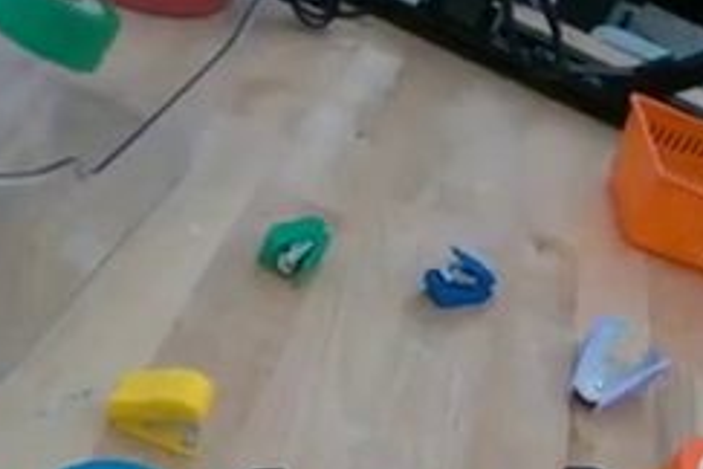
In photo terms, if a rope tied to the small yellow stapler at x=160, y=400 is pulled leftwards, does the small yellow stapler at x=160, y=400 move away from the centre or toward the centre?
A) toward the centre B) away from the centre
B) away from the centre

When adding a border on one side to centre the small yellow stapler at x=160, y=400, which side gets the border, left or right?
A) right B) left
B) left

